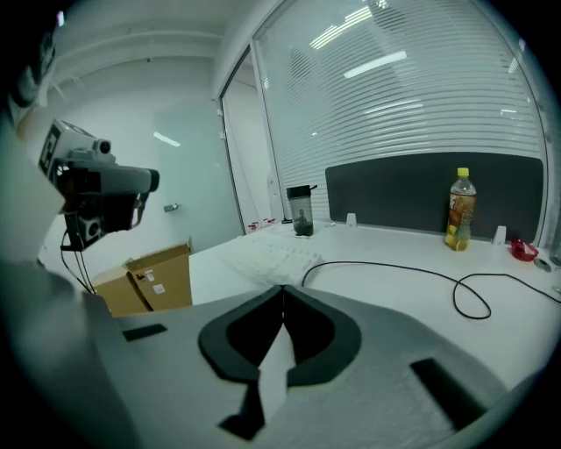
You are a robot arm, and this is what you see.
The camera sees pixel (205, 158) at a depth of 1.399 m.
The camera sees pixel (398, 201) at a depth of 0.355 m.
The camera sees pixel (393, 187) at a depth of 0.356 m.
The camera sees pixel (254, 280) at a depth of 0.297 m.
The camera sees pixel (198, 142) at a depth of 1.326 m.
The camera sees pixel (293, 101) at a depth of 0.579 m.
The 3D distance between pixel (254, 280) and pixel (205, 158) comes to 1.669 m.
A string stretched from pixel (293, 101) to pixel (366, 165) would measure 0.547 m.
